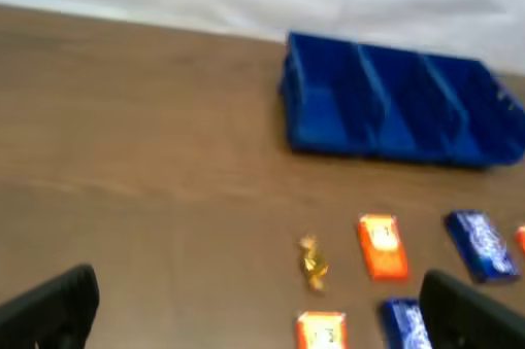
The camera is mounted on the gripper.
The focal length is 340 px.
Q: Suppose the planner mirrors the frame horizontally. Which side, left or right, holds the orange candy near (384, 250)?
A: Left
Q: To approach the gold candy near (315, 265) from its side facing away from the gripper, should you come in from the right or left, in the camera's view?
A: Right
Q: From the wrist camera's view, which side of the gold candy near (315, 265) faces toward the gripper: left or right?
A: Left
